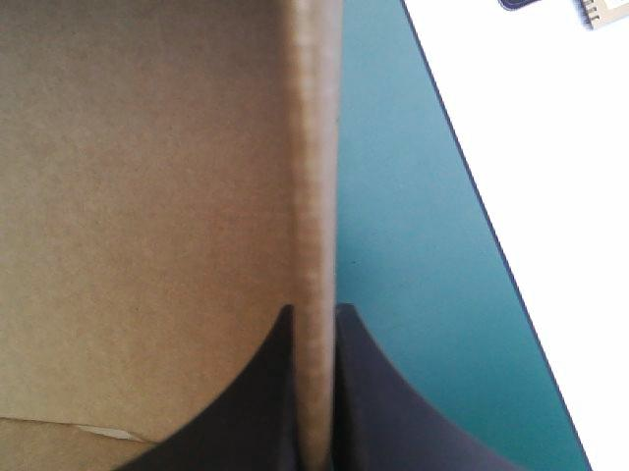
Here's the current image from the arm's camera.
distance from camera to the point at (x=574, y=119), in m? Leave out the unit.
0.298

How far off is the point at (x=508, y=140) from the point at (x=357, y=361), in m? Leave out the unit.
0.247

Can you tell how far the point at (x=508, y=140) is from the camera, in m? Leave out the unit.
0.299

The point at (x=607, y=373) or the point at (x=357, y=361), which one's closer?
point at (x=357, y=361)

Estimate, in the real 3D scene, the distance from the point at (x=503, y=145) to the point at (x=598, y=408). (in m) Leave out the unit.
0.169

